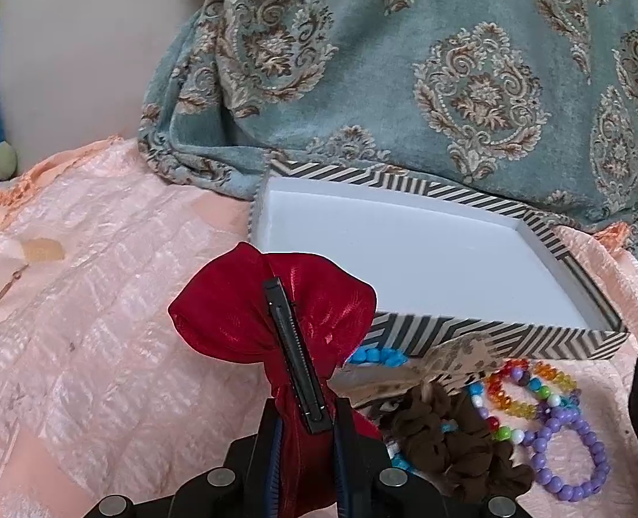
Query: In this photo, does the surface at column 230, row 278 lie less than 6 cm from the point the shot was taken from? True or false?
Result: False.
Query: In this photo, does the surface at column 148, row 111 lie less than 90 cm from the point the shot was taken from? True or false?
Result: True.
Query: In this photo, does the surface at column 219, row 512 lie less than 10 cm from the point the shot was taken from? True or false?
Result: True.
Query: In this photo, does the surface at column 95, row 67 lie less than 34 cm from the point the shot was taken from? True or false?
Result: False.
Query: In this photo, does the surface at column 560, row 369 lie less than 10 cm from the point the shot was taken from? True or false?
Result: False.
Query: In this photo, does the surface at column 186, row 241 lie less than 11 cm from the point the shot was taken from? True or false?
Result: False.
